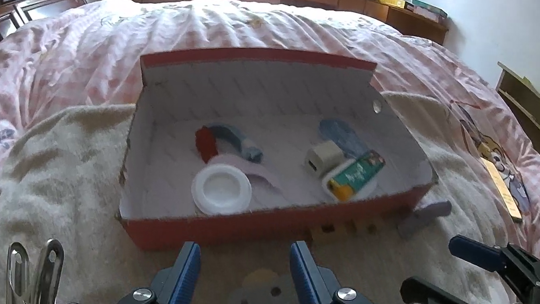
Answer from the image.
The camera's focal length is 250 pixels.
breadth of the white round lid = 4.2 cm
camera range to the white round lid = 17.1 cm
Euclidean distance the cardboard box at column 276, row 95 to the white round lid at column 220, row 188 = 16.2 cm
